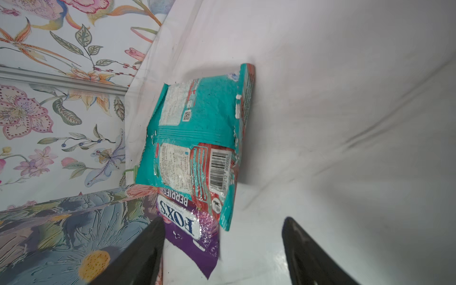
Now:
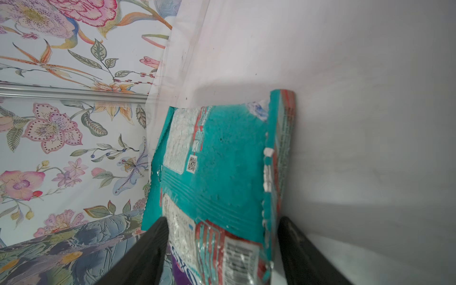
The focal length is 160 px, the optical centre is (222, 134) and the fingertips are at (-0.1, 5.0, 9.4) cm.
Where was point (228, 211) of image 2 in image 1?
[213, 133]
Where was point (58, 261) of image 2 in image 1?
[47, 219]
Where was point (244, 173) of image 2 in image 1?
[223, 111]
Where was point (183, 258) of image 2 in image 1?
[176, 187]
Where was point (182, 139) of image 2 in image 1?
[177, 102]
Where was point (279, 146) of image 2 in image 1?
[245, 95]
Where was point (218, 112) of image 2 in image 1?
[207, 80]
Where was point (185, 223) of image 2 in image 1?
[181, 153]
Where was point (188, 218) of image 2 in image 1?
[184, 148]
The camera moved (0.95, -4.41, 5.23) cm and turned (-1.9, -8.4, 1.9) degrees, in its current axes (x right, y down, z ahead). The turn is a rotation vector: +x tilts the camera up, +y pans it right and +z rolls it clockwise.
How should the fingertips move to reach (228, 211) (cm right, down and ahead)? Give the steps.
Same point in image 1: (213, 133)
Lens distortion: small
Corrected for the turn = (213, 133) rotated by (1.9, 8.4, -1.9) degrees = (236, 128)
Disparity in y = 128 - 211 = -83 px
Pixels from centre = 128 - 134 = -6 px
Depth = (focal length × move down - pixels from centre × move ahead) / disparity = (160 × (-4.41) - (-6) × 5.23) / (-83) = (-705.6 - (-31.38)) / (-83) = -674.22 / (-83) = 8.1 cm
Right of the camera ≈ 0.3 cm
Down from the camera ≈ 3.7 cm
Offset = (right, down, depth) - fingertips = (0.3, 3.7, 8.1) - (-0.1, 5.0, 9.4) = (0.4, -1.3, -1.3) cm
Between the fingers? maybe
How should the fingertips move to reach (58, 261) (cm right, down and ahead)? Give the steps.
Same point in image 1: (47, 219)
Lens distortion: small
Corrected for the turn = (47, 219) rotated by (1.9, 8.4, -1.9) degrees = (96, 207)
Disparity in y = 207 - 261 = -54 px
Pixels from centre = 207 - 134 = 73 px
Depth = (focal length × move down - pixels from centre × move ahead) / disparity = (160 × (-4.41) - 73 × 5.23) / (-54) = (-705.6 - 381.79) / (-54) = -1087.39 / (-54) = 20.1 cm
Right of the camera ≈ -20.7 cm
Down from the camera ≈ 15.0 cm
Offset = (right, down, depth) - fingertips = (-20.7, 15.0, 20.1) - (-0.1, 5.0, 9.4) = (-20.6, 10.0, 10.7) cm
Between the fingers? no
